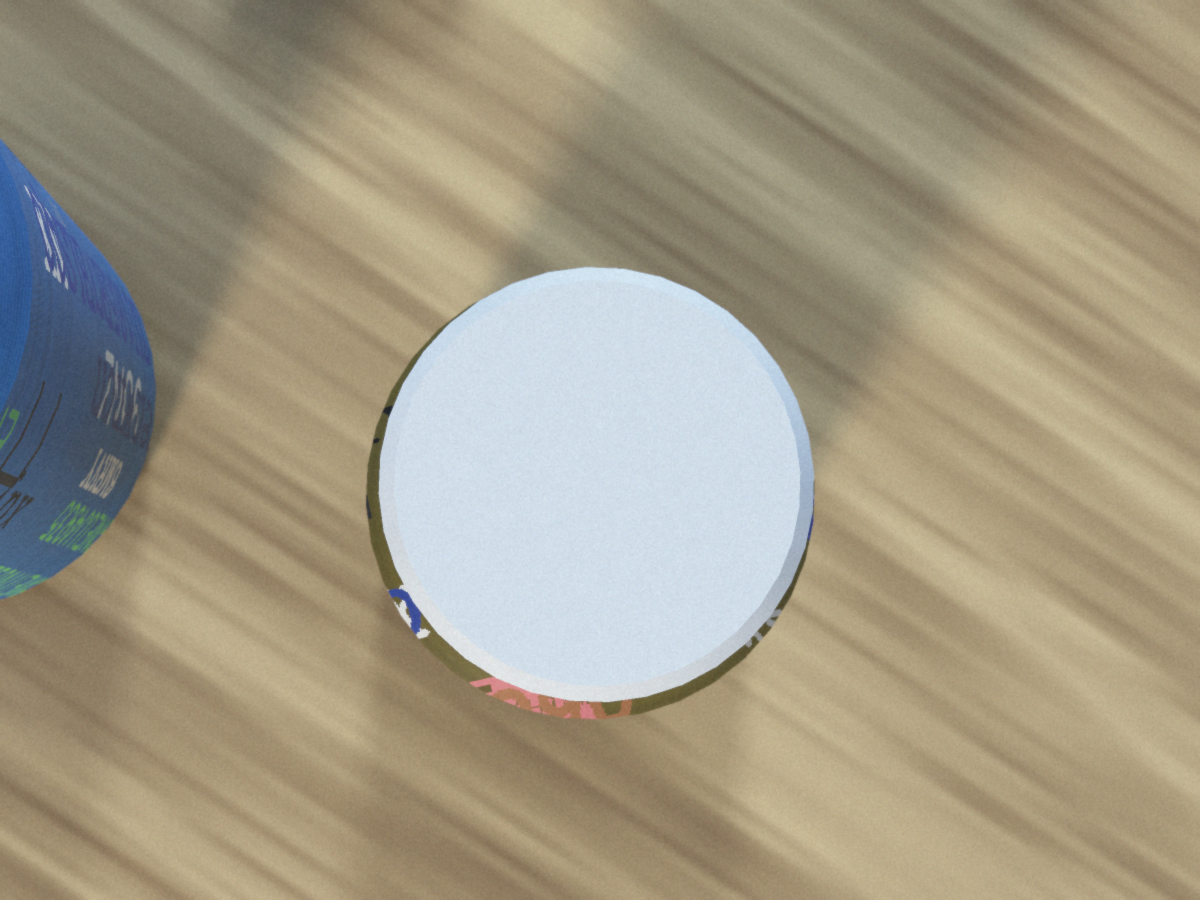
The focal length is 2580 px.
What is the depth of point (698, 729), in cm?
42.7
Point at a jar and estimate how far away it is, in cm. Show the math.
Position in the image: (591, 493)
Edge pixels: (558, 271), (622, 715)
Apparent size = √((622 - 558)² + (715 - 271)²) = 449 px
Actual size ≈ 6.0 cm
Distance = focal length × actual size / apparent size = 2580 × 6.0 / 449 = 34.5 cm
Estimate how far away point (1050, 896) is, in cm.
42.7
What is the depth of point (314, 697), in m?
0.42
